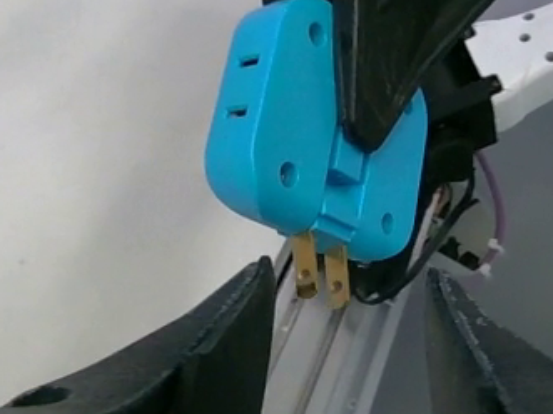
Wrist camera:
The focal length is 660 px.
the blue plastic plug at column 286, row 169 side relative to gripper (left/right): left
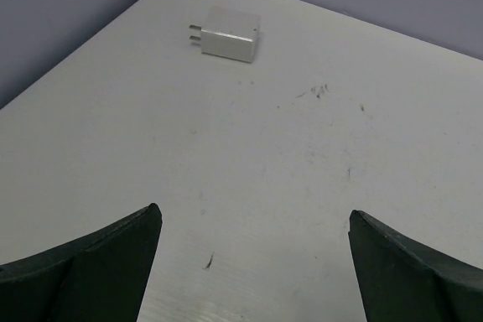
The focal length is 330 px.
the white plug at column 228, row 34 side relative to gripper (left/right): left
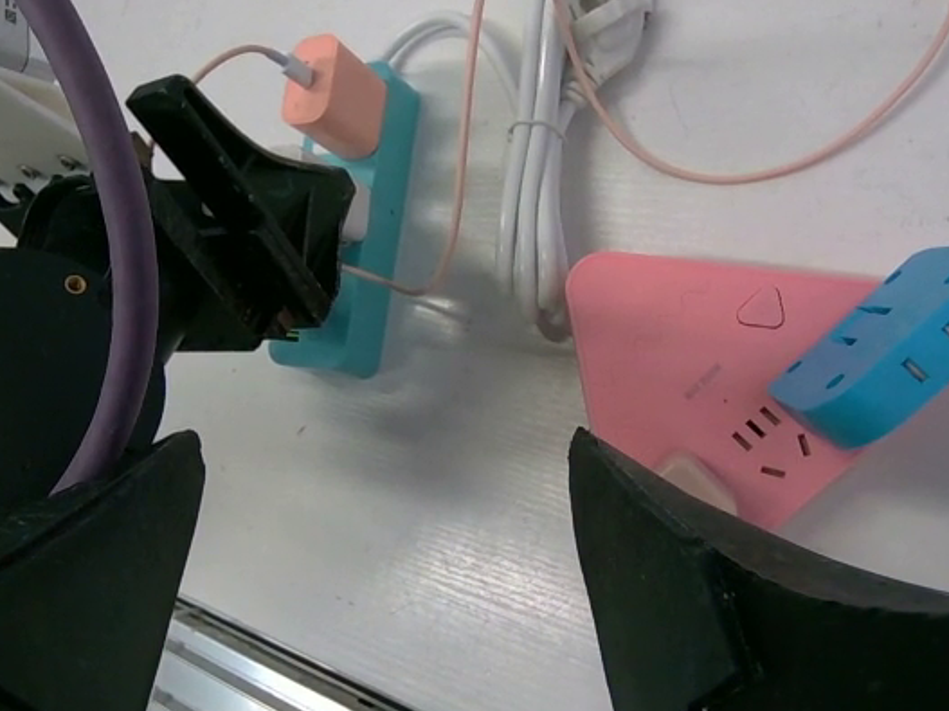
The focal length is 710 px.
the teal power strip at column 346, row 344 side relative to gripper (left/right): left
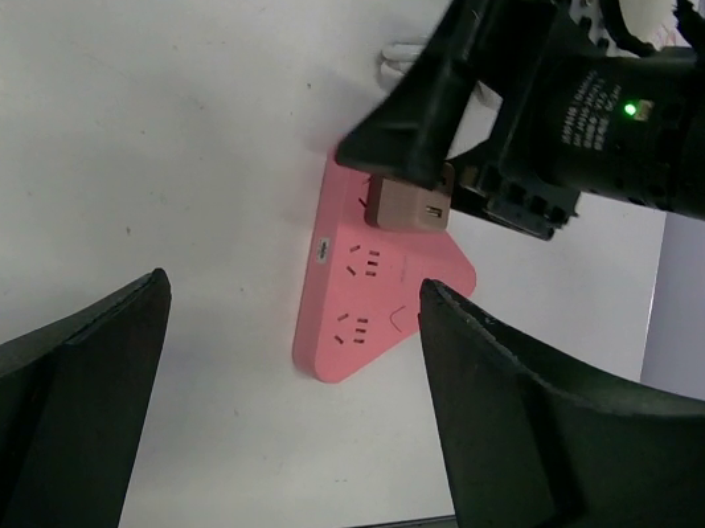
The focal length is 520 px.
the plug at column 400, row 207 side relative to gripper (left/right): right
